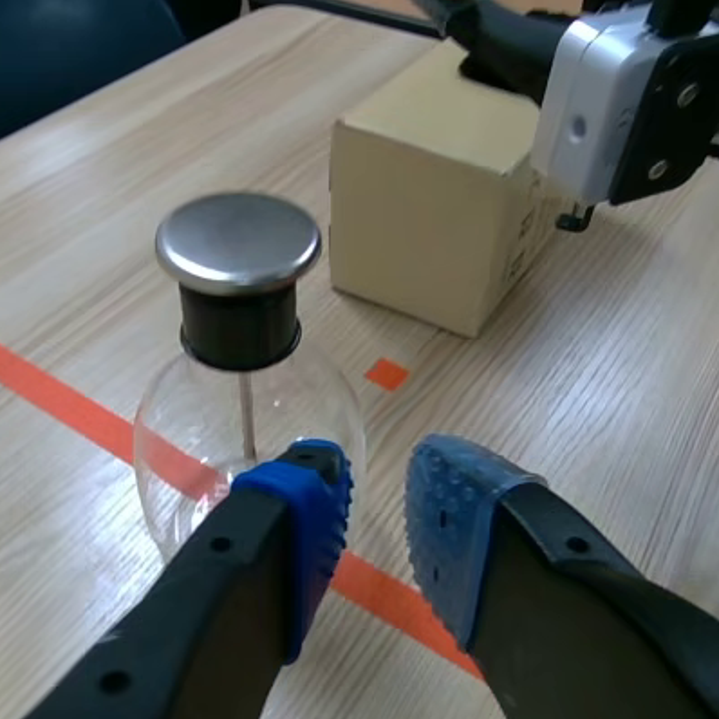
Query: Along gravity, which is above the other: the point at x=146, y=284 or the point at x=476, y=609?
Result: the point at x=476, y=609
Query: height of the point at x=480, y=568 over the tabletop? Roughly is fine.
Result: approx. 18 cm
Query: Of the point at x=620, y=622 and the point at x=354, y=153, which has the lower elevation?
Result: the point at x=354, y=153
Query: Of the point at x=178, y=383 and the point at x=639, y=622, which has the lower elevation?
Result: the point at x=178, y=383
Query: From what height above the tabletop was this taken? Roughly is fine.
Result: approx. 27 cm
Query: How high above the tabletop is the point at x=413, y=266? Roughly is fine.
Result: approx. 4 cm
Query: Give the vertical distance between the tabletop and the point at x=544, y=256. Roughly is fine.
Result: approx. 0 cm
